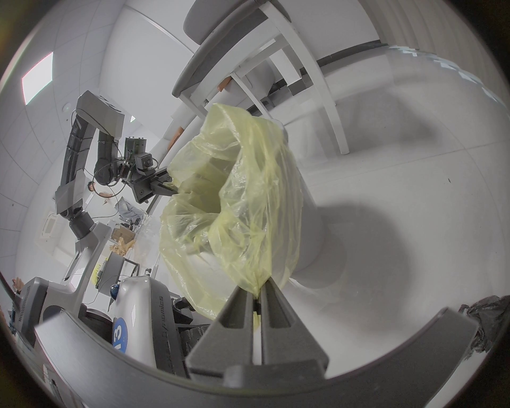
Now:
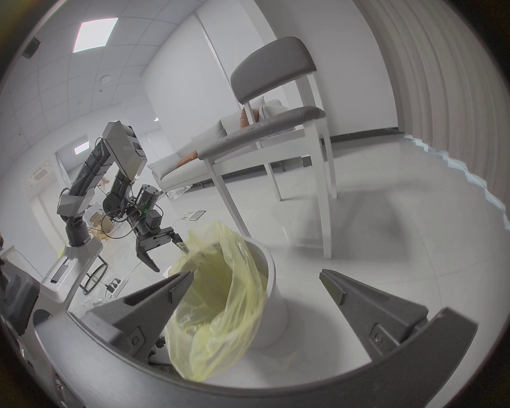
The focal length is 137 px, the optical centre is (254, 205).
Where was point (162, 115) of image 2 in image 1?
[135, 109]
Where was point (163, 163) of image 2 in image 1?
[155, 152]
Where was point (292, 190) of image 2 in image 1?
[287, 116]
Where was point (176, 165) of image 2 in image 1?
[167, 148]
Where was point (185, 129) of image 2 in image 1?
[162, 111]
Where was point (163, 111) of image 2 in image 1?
[134, 105]
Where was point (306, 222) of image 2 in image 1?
[312, 133]
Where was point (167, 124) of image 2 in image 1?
[143, 115]
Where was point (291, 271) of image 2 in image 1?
[311, 178]
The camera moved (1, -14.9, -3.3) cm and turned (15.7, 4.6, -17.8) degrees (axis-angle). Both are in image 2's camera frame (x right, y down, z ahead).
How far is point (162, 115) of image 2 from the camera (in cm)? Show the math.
In image 1: (135, 109)
Lens distortion: too large to triangulate
Depth by eye ≈ 223.1 cm
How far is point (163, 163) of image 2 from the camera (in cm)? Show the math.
In image 1: (155, 152)
Lens distortion: too large to triangulate
Depth by eye ≈ 217.3 cm
